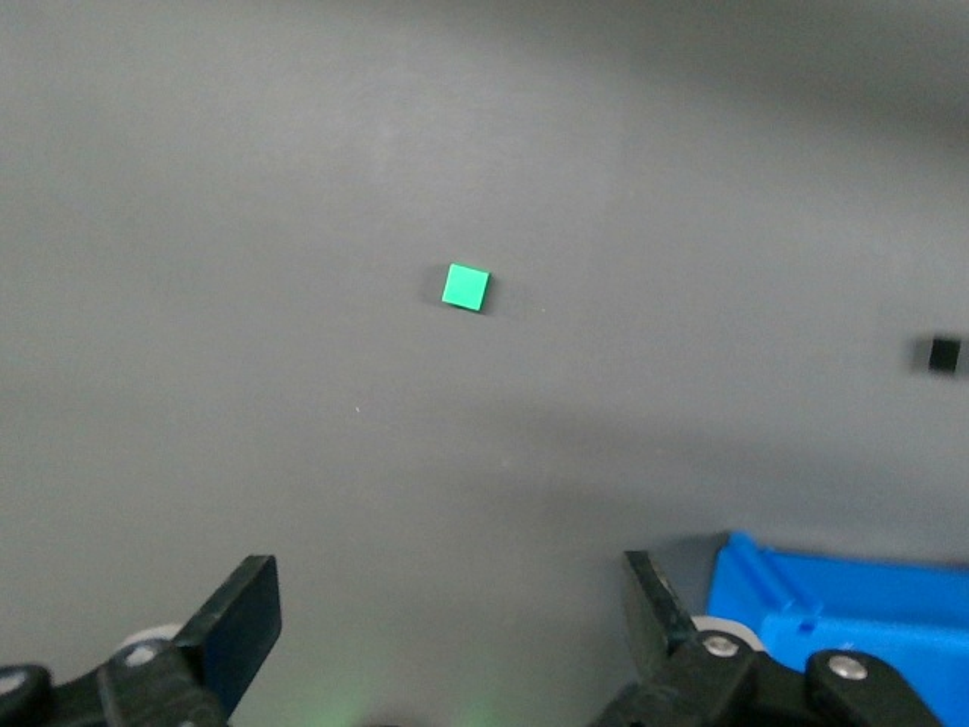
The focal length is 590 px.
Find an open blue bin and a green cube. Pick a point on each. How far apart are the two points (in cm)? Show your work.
Open blue bin: at (848, 606), depth ≈ 50.8 cm
Green cube: at (467, 287), depth ≈ 53.6 cm
Offset across the image ≈ 43.8 cm
Depth offset = 53.6 - 50.8 = 2.8 cm
Straight-line distance = √(offset across the image² + depth offset²) = √(43.8² + 2.8²) = 43.9 cm
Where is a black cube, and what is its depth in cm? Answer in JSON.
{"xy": [942, 355], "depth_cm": 55.9}
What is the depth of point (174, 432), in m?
0.610
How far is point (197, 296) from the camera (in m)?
0.579
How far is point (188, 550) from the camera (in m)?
0.638
